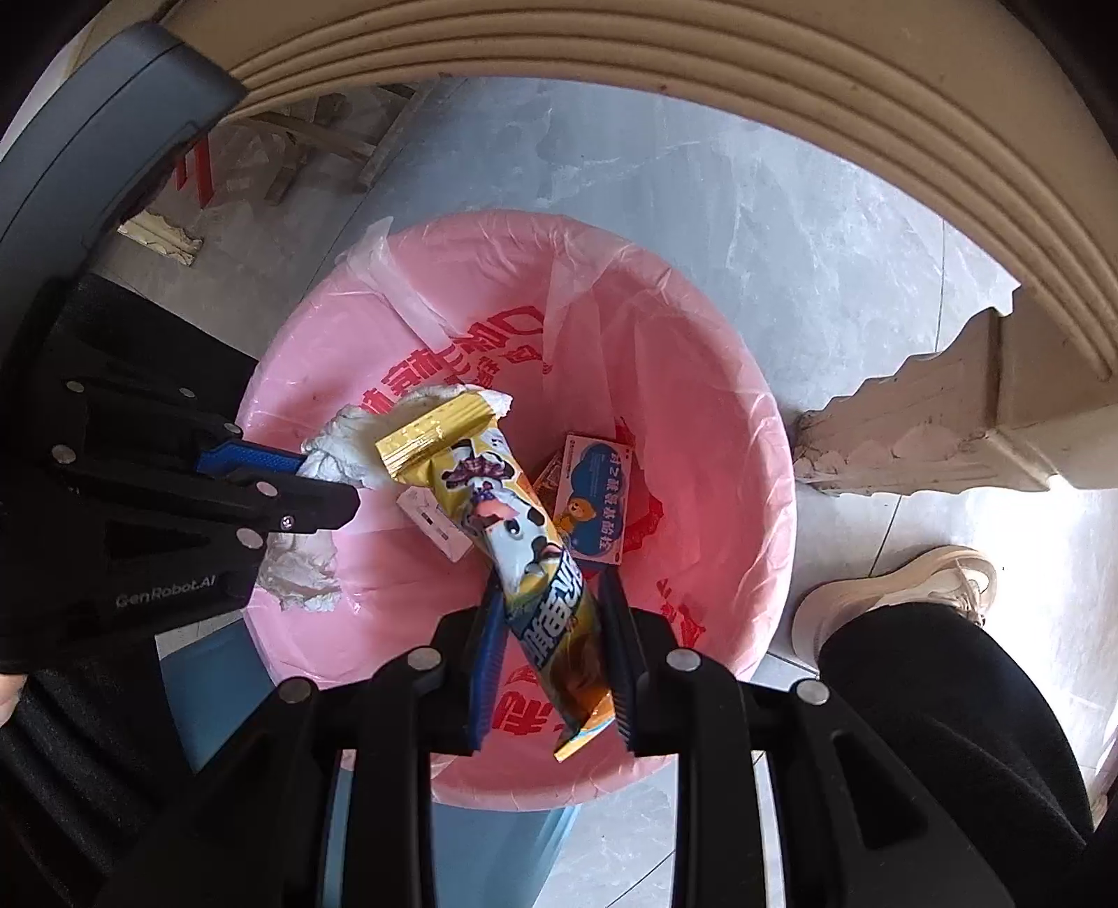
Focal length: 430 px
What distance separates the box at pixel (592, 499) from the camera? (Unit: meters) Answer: 0.352 m.
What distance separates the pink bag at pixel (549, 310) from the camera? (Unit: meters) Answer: 0.198 m.
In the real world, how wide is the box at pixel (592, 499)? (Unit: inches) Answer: 2.3 in.
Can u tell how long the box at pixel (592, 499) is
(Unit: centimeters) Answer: 10.6 cm.
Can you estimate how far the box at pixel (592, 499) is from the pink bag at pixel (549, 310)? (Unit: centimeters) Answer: 18.7 cm.
